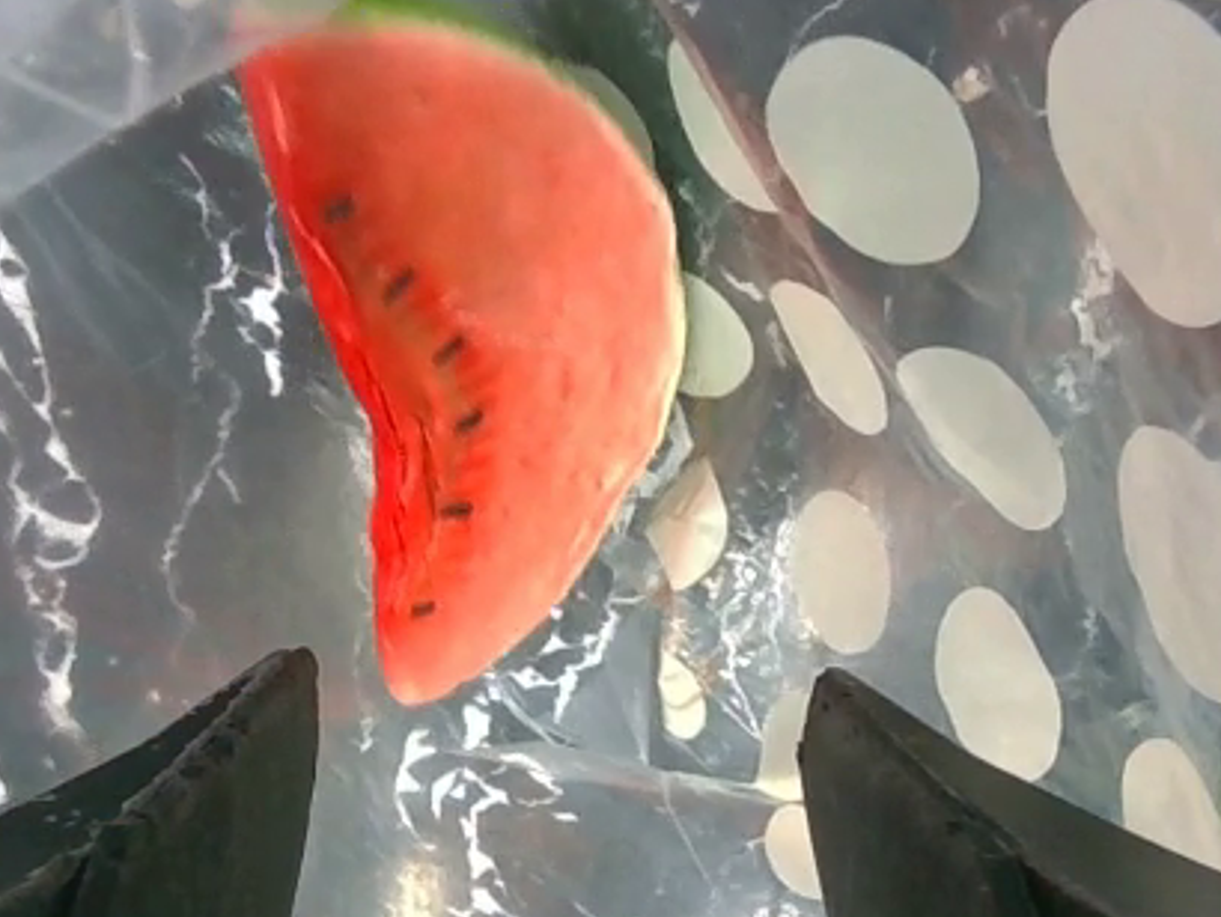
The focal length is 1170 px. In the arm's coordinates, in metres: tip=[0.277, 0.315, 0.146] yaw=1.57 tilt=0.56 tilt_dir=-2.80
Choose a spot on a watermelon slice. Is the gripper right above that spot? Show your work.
Watermelon slice: pixel (477, 355)
Spot straight below the gripper: (675, 436)
Gap right in the picture ≈ -0.028 m
Gap up in the picture ≈ 0.030 m
Picture right, in the arm's axes = (cos(yaw), sin(yaw)) = (cos(1.57), sin(1.57)) = (0.001, 1.000)
Picture up, in the arm's axes = (-sin(yaw), cos(yaw)) = (-1.000, 0.001)
Move = gap right × picture right + gap up × picture up = -0.028 × (0.001, 1.000) + 0.030 × (-1.000, 0.001) = (-0.030, -0.028) m
Goal = tip + move = (0.277, 0.315) + (-0.030, -0.028) = (0.247, 0.287) m
Length of the move = √((-0.030)² + (-0.028)²) = 0.041 m
Lined up (within 0.02 m)? 0.041 ≥ 0.02, so no
